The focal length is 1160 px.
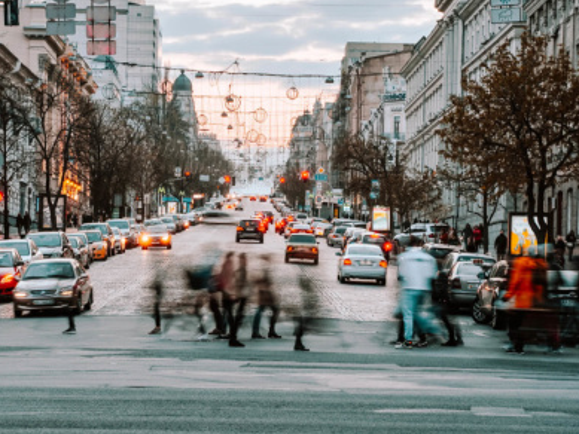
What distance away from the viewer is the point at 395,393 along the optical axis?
12782mm

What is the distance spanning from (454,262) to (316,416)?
21.3 meters

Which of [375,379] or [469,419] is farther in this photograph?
[375,379]

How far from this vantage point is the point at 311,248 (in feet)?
173

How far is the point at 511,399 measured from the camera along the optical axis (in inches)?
492

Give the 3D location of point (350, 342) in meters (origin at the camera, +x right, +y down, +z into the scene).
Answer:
(1.13, 2.32, 21.56)

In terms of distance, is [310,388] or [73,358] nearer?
[310,388]

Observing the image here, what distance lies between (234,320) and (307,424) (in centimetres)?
1034

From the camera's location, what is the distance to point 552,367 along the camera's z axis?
56.8 ft

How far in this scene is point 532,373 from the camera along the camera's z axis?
631 inches

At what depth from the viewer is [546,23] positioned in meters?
60.9

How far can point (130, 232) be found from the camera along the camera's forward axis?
67.7 meters

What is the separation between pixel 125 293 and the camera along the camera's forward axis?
35.7m

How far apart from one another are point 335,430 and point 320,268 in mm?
41094

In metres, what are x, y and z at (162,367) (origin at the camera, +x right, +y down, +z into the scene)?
(-1.68, 2.00, 15.37)

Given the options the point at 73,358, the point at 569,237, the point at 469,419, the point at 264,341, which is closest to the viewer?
the point at 469,419

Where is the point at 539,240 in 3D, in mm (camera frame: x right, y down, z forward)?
(7859, 726, 36966)

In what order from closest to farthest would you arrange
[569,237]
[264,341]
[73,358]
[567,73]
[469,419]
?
1. [469,419]
2. [73,358]
3. [264,341]
4. [567,73]
5. [569,237]

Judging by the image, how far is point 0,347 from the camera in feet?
63.3

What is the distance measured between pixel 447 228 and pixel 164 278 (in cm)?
2732

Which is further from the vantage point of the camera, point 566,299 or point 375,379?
point 566,299

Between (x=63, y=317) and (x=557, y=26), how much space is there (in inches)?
1481

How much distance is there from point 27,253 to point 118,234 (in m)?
23.3
